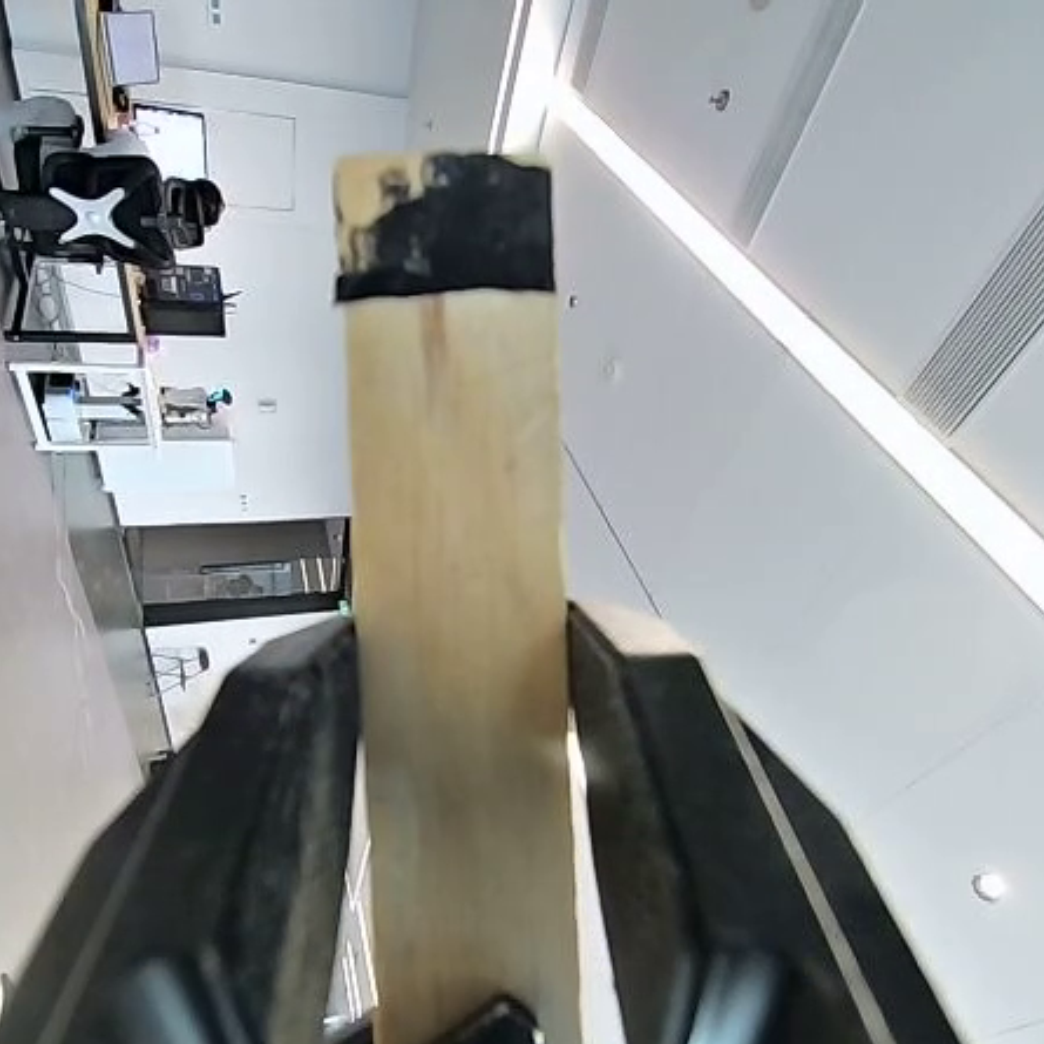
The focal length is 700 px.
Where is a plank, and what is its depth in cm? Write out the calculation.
Pixel: (461, 597)
Endpoints: (441, 157), (472, 1011)
Size in the image = sqrt((472 - 441)**2 + (1011 - 157)**2) = 855 px
True size ~ 11.0 cm
Distance = focal length * true size / size in the image = 700 * 11.0 / 855 = 9.0 cm
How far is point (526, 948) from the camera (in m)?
0.093
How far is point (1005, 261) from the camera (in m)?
1.442
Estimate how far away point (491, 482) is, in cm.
8.7
